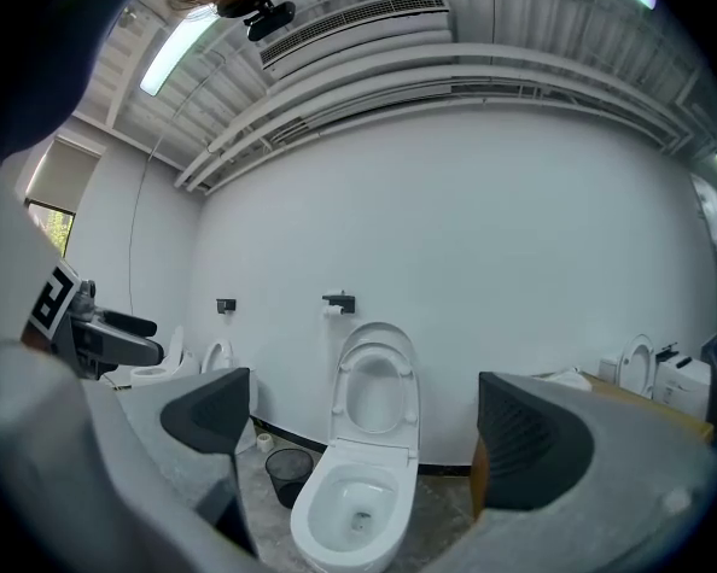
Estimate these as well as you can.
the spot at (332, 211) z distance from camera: 1171 mm
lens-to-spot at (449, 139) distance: 941 mm
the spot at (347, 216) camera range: 1126 mm
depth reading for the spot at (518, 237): 761 mm
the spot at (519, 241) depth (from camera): 757 mm
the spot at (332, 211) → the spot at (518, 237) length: 1120 mm
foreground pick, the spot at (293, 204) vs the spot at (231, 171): the spot at (293, 204)
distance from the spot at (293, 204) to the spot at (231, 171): 1434 mm
